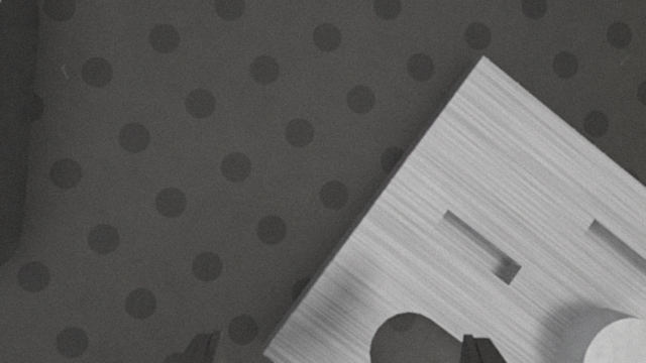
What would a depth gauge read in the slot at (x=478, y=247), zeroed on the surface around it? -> 10 mm.
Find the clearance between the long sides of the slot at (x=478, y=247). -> 10 mm.
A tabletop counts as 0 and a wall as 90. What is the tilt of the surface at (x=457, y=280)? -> 0°.
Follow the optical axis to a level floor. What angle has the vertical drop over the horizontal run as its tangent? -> 83°.
